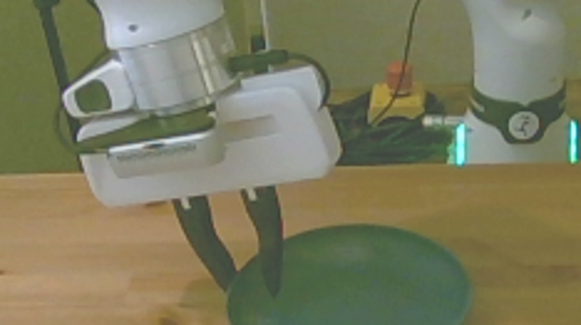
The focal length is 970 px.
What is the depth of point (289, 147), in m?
0.704
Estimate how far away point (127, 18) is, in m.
0.659
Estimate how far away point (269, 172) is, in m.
0.717
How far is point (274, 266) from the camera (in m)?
0.765
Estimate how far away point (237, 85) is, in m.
0.696
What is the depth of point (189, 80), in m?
0.676
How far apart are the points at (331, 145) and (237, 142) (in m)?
0.069
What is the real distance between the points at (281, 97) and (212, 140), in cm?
6.7
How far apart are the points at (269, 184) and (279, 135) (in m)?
0.049
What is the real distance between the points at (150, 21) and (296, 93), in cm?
11.0
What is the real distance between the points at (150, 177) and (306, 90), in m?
0.146
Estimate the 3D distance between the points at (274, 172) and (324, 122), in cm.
5.2
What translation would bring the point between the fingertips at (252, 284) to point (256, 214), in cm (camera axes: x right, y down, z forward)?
1.0, -5.6, -4.6
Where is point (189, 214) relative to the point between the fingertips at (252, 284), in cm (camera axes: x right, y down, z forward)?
-4.5, -5.6, -3.2
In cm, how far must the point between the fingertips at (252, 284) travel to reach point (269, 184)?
9.9
